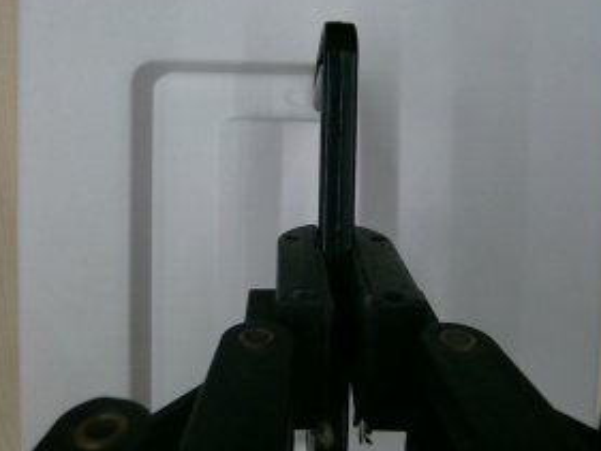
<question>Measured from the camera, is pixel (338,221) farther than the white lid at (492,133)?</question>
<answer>nope</answer>
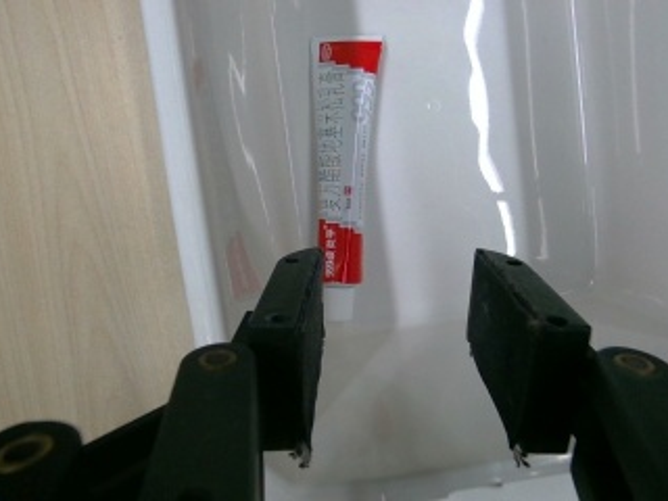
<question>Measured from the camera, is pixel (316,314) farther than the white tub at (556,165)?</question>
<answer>nope</answer>
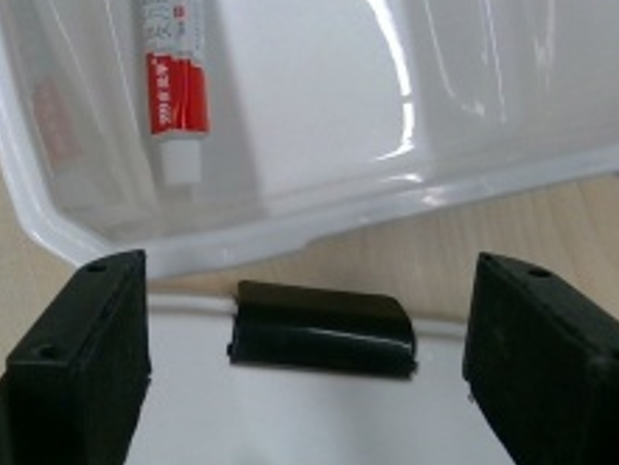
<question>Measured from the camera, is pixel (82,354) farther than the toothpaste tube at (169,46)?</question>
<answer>nope</answer>
